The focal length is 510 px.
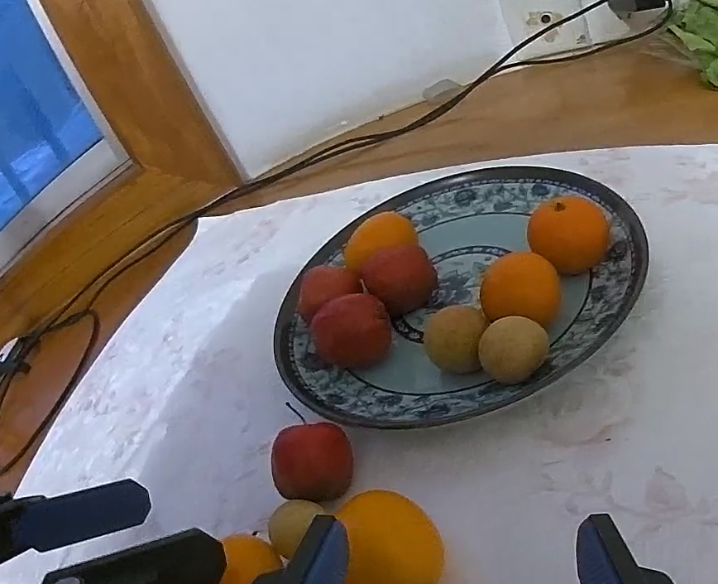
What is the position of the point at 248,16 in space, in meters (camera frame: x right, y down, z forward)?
(-0.128, -0.293, 0.476)

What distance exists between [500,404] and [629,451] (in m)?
0.046

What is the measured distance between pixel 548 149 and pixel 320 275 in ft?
0.666

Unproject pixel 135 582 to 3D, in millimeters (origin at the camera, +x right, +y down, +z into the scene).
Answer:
(-61, 68, 106)

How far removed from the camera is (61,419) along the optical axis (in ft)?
1.135

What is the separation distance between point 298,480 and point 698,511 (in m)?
0.133

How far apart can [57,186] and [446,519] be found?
0.710m

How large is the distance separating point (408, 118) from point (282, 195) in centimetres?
15.1

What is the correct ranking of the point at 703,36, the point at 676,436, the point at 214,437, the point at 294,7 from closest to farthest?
the point at 676,436
the point at 214,437
the point at 703,36
the point at 294,7

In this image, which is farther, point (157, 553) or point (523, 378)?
point (523, 378)

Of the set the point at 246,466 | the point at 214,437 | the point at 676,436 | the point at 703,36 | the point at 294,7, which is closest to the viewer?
the point at 676,436

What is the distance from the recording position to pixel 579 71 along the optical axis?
451 mm

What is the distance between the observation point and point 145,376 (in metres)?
0.322

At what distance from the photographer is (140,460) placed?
0.258m

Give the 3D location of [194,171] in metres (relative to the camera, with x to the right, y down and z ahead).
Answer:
(-0.189, -0.140, 0.550)

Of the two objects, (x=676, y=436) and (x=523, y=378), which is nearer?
(x=676, y=436)

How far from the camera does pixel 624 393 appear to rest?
160mm

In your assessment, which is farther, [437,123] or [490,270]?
[437,123]

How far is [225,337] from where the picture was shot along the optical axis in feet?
1.005

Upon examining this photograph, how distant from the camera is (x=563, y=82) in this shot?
0.441 m

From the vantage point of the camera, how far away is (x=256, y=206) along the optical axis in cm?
49.5

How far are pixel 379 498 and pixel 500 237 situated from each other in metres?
0.156

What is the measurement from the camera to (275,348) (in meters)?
0.237
